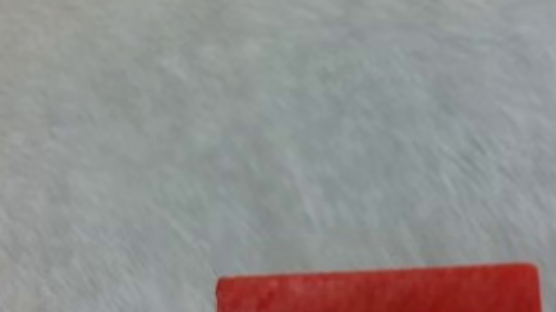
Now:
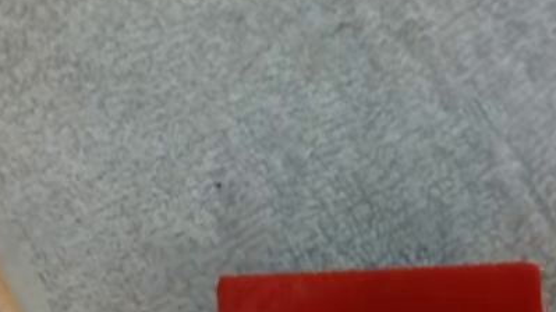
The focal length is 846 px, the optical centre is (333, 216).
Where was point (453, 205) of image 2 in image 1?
out of view
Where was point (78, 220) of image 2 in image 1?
out of view
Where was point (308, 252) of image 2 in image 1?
out of view
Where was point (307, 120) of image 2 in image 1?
out of view
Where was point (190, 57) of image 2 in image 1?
out of view
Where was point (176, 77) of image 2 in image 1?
out of view
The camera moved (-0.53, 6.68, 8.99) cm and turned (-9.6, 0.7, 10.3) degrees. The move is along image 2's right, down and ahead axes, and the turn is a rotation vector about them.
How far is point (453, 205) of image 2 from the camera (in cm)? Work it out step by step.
In image 1: out of view, so can't triangulate
Depth ≈ 19.7 cm
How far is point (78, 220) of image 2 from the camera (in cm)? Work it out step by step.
In image 1: out of view, so can't triangulate
Depth ≈ 19.3 cm
